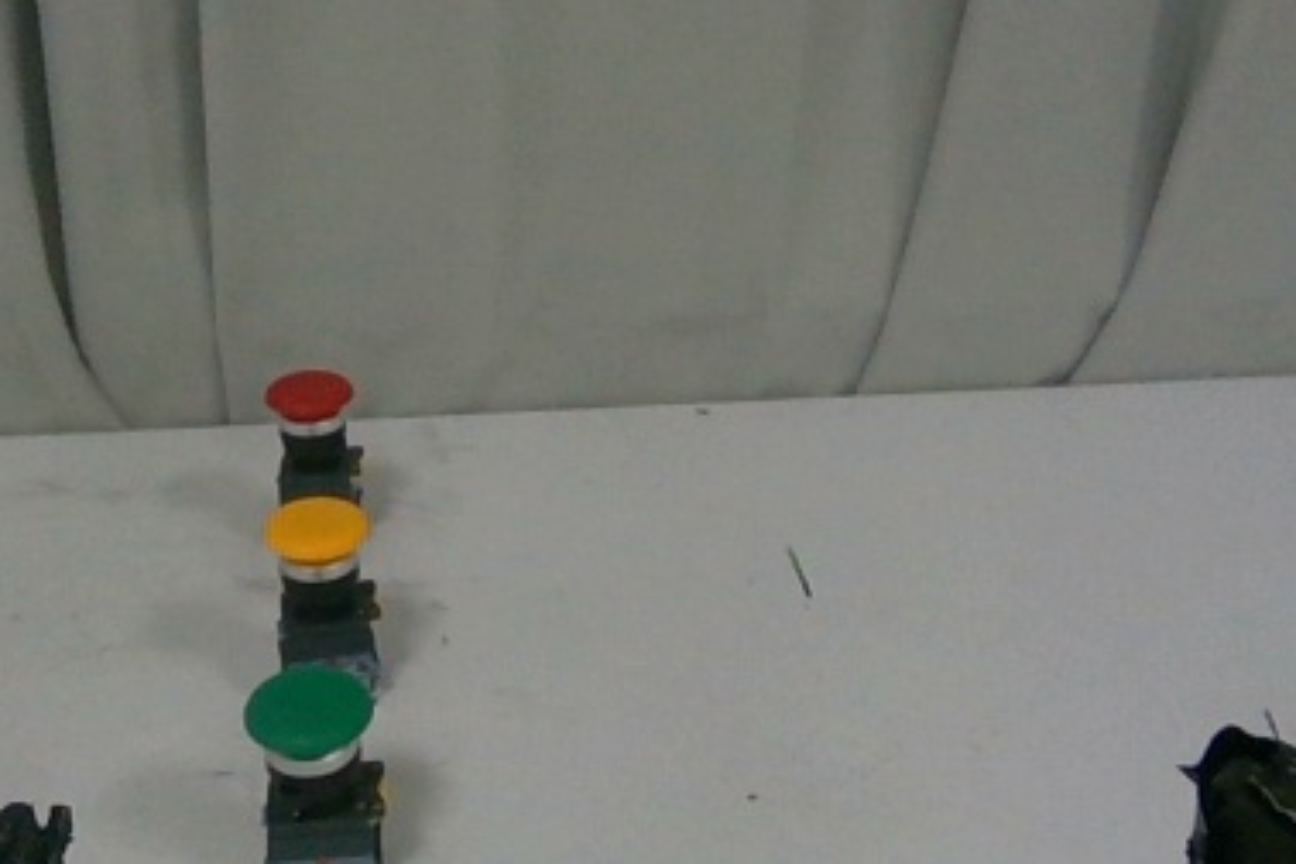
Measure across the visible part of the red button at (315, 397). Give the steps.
Physical size ≈ 3.7 cm
Opposite edges: (265, 397), (351, 397)
Size in the image = 351 − 265 = 86 px
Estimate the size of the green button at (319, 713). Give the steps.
Physical size ≈ 3.8 cm
Opposite edges: (245, 713), (372, 713)
Size in the image = 372 − 245 = 127 px
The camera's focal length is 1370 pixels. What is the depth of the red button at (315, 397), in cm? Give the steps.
Depth = focal length × physical size / size in the image = 1370 × 3.7 / 86 = 58.9 cm
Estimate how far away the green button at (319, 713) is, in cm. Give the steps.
Depth = focal length × physical size / size in the image = 1370 × 3.8 / 127 = 41.0 cm
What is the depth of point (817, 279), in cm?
68.3
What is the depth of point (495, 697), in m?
0.529
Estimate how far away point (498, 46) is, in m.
0.605
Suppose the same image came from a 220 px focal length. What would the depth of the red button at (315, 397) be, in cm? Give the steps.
Depth = focal length × physical size / size in the image = 220 × 3.7 / 86 = 9.5 cm
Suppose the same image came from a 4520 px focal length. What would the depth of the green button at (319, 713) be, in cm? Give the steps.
Depth = focal length × physical size / size in the image = 4520 × 3.8 / 127 = 135.2 cm
